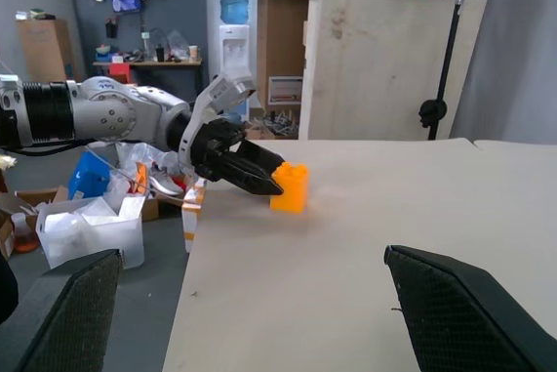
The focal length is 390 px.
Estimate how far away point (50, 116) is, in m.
0.353
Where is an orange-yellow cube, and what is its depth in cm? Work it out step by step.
Position in the image: (291, 177)
Endpoints: (287, 212), (291, 165)
Size in pixels = √((291 − 287)² + (212 − 165)²) = 47 px
Physical size ≈ 4.7 cm
Distance = focal length × physical size / size in pixels = 390 × 4.7 / 47 = 39.0 cm
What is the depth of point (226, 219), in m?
0.369
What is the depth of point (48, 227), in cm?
115.8
